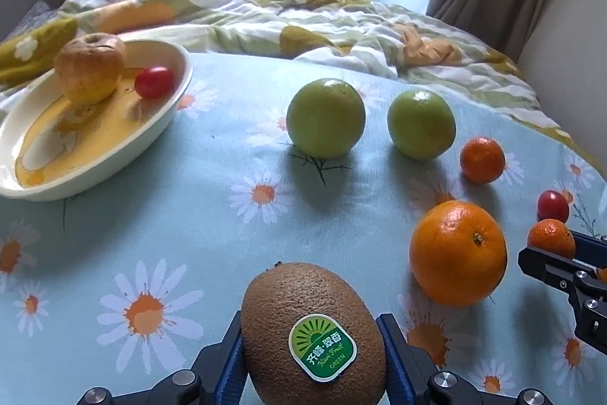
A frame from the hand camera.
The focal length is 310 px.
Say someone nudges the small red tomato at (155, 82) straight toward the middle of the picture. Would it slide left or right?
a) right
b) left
a
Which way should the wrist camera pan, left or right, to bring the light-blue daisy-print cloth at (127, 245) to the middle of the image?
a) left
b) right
a
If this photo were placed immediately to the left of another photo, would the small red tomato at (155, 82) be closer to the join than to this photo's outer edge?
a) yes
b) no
b
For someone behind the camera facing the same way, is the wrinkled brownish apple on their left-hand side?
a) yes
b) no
a
